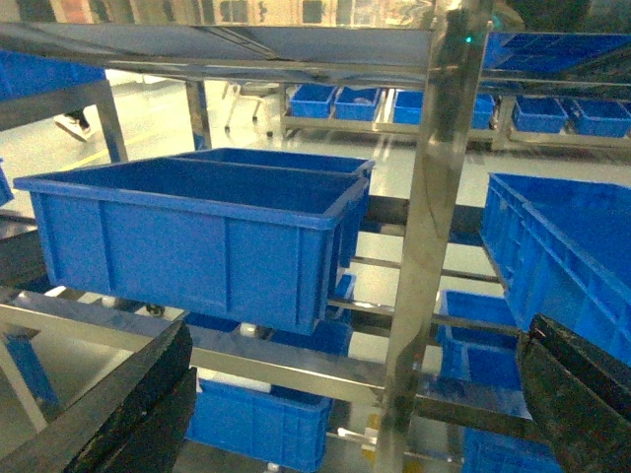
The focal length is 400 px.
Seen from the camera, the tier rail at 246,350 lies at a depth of 524mm.
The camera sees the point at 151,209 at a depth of 532mm.
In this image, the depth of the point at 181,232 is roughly 532mm.
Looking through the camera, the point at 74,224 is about 576mm away.
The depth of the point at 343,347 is 1083mm.
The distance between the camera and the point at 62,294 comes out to 637mm.
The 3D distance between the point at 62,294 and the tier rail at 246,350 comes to 344mm.
